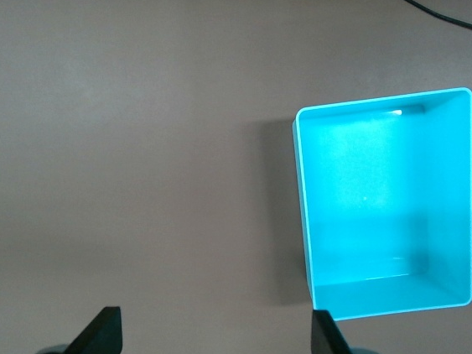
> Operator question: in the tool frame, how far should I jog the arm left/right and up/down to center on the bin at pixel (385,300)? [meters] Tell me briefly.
You'd move 0.246 m right and 0.147 m down.
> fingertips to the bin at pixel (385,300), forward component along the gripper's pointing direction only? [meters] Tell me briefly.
Around 0.337 m to go.
